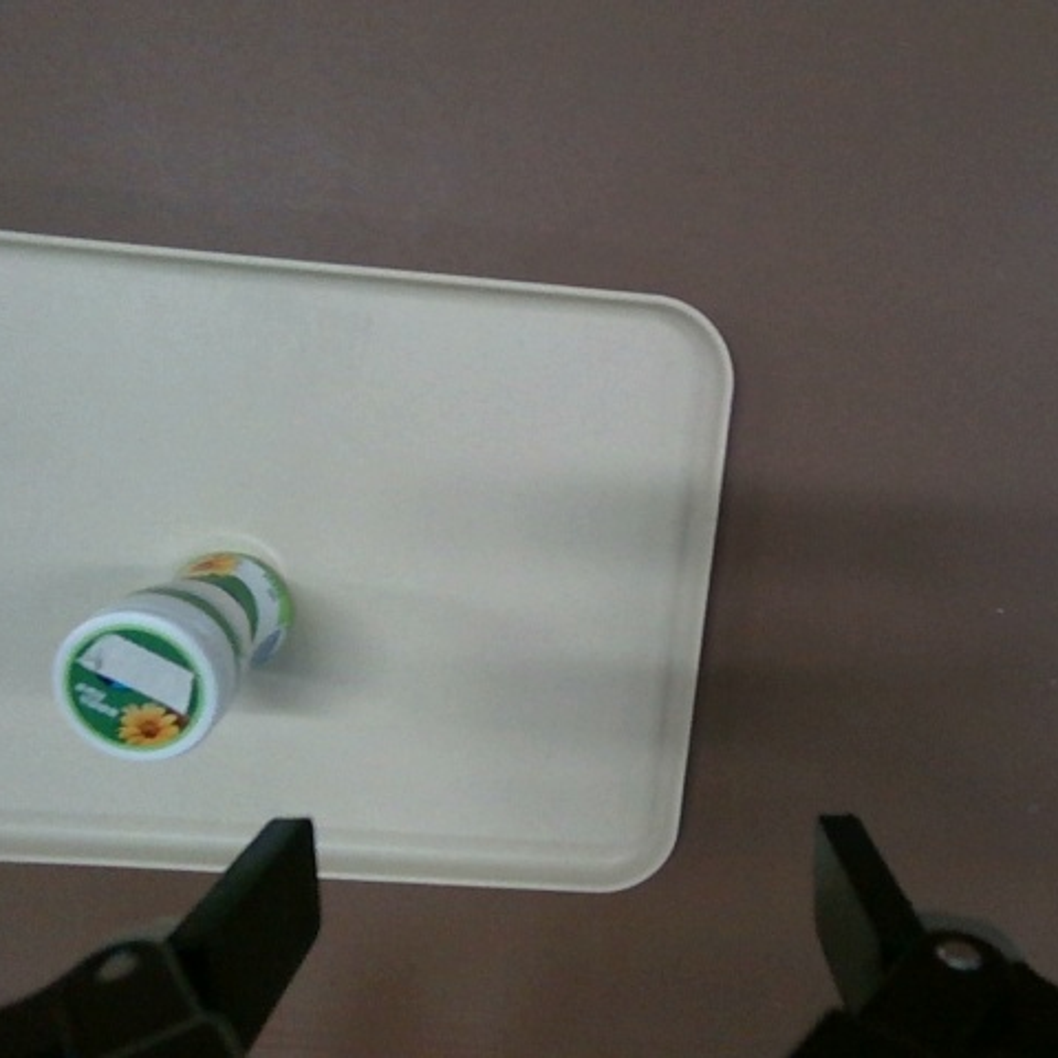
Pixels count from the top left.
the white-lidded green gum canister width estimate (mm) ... 52
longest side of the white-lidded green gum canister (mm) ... 93
